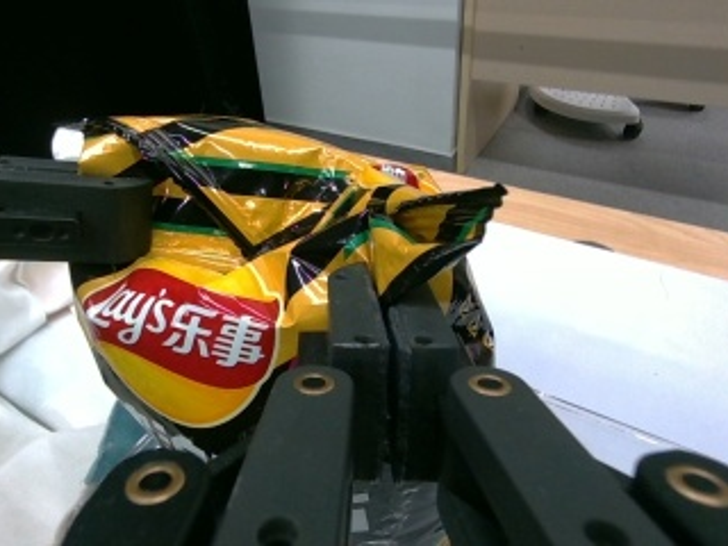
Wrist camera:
**Could you figure out which of pixel 285,39 and pixel 135,365 is farther away?**
Probably pixel 285,39.

**Along the viewing direction, how far away is pixel 367,226?**
I'd estimate 11.9 cm.

**please estimate depth for pixel 453,378**
I'd say 7.1 cm.

